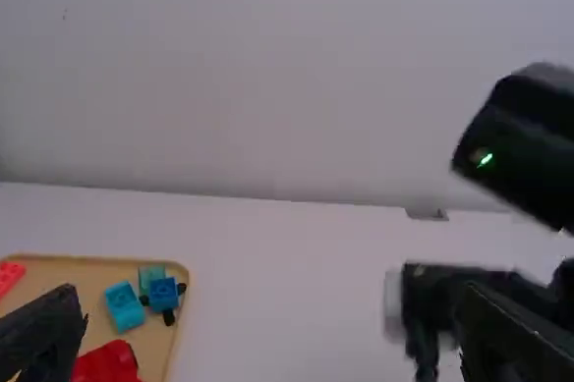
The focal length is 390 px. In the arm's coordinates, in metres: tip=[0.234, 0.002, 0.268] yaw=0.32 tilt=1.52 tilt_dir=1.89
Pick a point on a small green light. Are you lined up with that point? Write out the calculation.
Small green light: pixel (484, 159)
Where the gripper would land if lowered straight down: below the picture
Offset right in the picture ≈ 0.111 m
Offset up in the picture ≈ 0.107 m
Picture right, in the arm's axes = (cos(yaw), sin(yaw)) = (cos(0.32), sin(0.32)) = (0.949, 0.315)
Picture up, in the arm's axes = (-sin(yaw), cos(yaw)) = (-0.315, 0.949)
Move = offset right × picture right + offset up × picture up = 0.111 × (0.949, 0.315) + 0.107 × (-0.315, 0.949) = (0.072, 0.137) m
Target = tip + move = (0.234, 0.002) + (0.072, 0.137) = (0.306, 0.139) m
Distance to move = √(0.072² + 0.137²) = 0.155 m
Lined up (within 0.02 m)? 0.155 ≥ 0.02, so no
